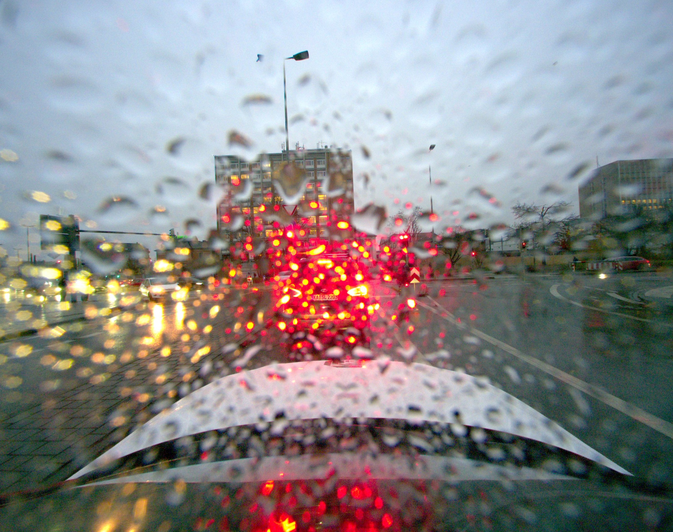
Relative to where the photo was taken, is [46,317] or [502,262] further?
[502,262]

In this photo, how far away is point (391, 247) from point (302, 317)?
28.8 feet

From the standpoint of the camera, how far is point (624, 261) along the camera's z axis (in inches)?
848

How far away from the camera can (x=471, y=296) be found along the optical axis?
11.5 meters

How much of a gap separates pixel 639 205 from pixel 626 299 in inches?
2241

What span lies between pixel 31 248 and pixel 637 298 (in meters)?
86.8

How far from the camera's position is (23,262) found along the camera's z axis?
169 ft

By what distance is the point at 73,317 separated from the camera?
957 cm

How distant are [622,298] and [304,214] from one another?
13.3 metres

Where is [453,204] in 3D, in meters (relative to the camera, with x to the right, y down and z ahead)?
(6.50, -3.45, 14.58)

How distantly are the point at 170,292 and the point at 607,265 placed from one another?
1362 inches

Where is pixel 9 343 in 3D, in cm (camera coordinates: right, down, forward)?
(-831, 196, 631)

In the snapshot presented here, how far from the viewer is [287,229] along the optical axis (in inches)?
500

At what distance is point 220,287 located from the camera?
1093 inches

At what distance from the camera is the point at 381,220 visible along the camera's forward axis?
15816 millimetres

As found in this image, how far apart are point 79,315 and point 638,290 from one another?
23.2m

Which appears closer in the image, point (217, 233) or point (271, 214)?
point (271, 214)

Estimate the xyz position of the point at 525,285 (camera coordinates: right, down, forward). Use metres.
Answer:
(10.35, 1.16, 14.11)

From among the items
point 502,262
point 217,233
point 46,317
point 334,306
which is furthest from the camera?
point 217,233

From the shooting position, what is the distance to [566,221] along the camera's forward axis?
42.3 meters

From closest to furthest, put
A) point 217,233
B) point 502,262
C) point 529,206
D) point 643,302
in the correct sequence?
point 643,302, point 529,206, point 502,262, point 217,233

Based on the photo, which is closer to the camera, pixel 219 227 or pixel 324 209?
pixel 324 209

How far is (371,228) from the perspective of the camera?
15924 mm
